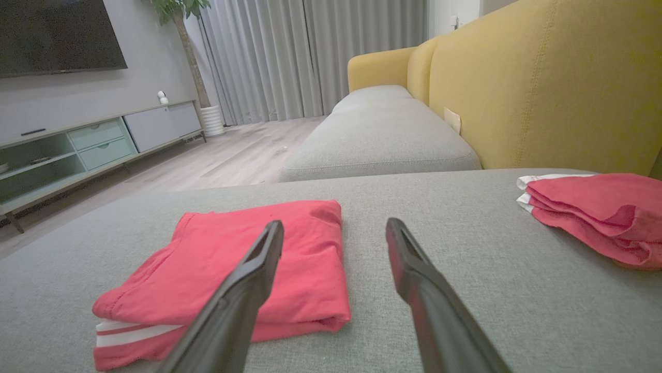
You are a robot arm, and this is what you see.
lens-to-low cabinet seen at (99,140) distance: 187.6 centimetres.
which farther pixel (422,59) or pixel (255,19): Pixel (255,19).
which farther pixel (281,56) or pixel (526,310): Pixel (281,56).
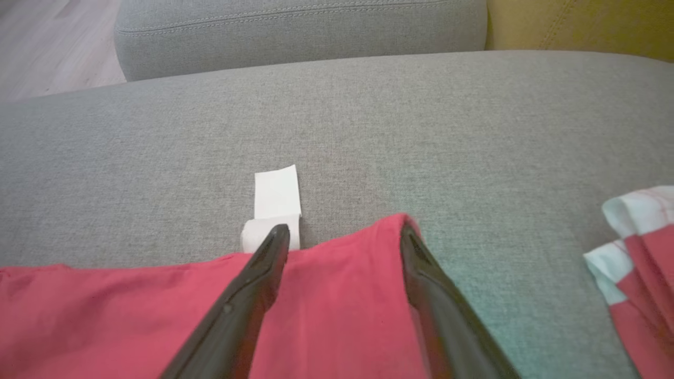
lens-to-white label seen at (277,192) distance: 14.7 centimetres.
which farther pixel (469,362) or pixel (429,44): Pixel (429,44).
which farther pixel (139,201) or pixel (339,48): Pixel (339,48).
